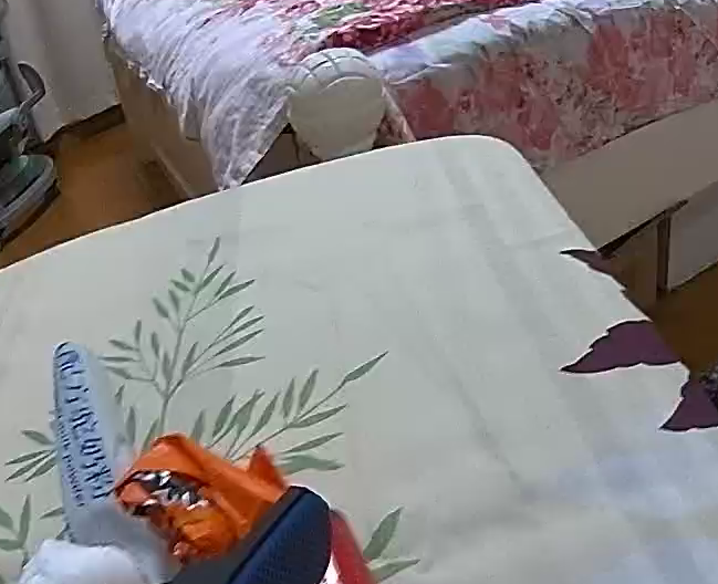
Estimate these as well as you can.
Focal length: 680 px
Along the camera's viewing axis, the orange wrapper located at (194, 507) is 18.7 cm out.
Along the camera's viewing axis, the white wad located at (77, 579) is 15.3 cm out.
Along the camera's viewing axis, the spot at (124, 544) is 21.2 cm out.
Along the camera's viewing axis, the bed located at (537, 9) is 73.9 cm out.
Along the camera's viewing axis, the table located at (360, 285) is 31.6 cm out.
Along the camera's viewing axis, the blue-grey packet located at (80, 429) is 22.9 cm out.
